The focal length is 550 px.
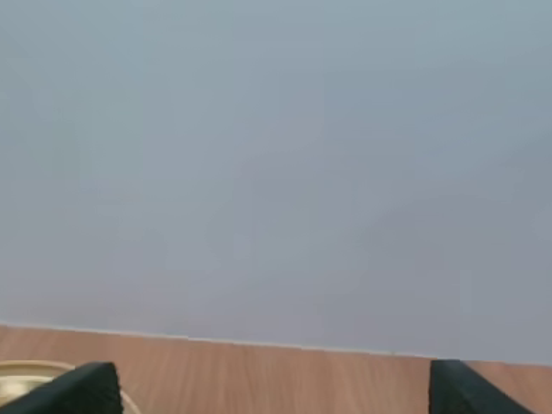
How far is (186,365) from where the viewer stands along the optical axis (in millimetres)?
477

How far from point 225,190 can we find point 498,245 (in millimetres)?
223

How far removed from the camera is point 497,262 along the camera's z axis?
44.1cm

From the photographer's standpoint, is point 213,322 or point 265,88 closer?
point 265,88

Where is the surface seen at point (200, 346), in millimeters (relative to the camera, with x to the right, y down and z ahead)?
(-67, 126, 497)

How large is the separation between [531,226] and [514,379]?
15.3 centimetres

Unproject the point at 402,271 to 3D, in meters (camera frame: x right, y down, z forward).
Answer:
(0.106, 0.055, 0.452)

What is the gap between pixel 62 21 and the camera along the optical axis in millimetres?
381

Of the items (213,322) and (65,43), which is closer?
(65,43)

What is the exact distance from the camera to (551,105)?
0.377 meters

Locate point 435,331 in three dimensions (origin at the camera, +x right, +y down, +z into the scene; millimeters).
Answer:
(143, 112, 481)

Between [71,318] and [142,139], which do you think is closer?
[142,139]

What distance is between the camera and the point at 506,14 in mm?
354

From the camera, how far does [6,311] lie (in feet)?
1.661

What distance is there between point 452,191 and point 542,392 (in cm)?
21.4

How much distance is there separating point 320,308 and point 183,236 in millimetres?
132

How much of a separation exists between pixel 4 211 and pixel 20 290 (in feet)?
0.259

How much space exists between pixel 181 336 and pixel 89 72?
0.240m

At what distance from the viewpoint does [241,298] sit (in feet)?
1.568

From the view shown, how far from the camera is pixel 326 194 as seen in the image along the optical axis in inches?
16.67

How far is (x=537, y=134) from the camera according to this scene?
1.272 ft
